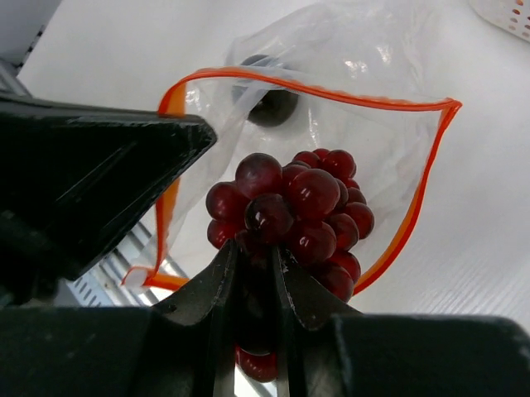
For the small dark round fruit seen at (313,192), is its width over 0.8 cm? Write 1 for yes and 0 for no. 1
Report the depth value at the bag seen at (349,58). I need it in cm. 31.0 cm
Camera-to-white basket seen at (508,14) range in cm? 23.7 cm
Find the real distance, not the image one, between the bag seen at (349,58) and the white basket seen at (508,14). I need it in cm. 12.3 cm
